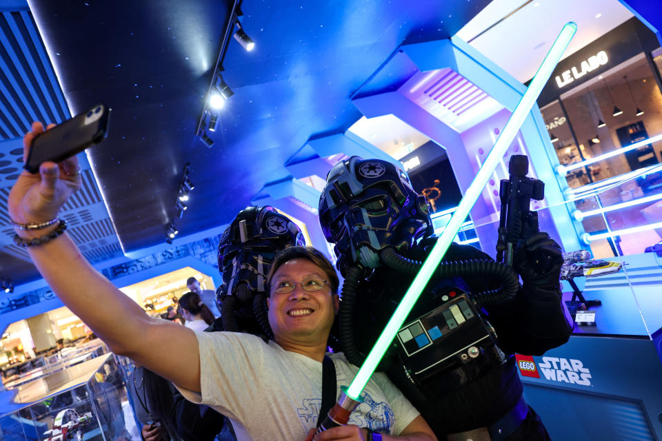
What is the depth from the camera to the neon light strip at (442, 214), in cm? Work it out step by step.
Edges: (430, 217), (456, 209)
Physical span across the line of sight ≈ 32.9 cm
Span in pixels = √((456 − 430)² + (217 − 209)²) = 27 px
Focal length ≈ 410 px
Distance = focal length × physical span ÷ span in pixels = 410 × 32.9 ÷ 27 = 499.6 cm
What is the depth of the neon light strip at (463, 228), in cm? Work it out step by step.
Edges: (434, 232), (474, 224)
Physical span across the line of sight ≈ 33.1 cm
Span in pixels = √((474 − 434)² + (232 − 224)²) = 41 px
Distance = focal length × physical span ÷ span in pixels = 410 × 33.1 ÷ 41 = 331.0 cm
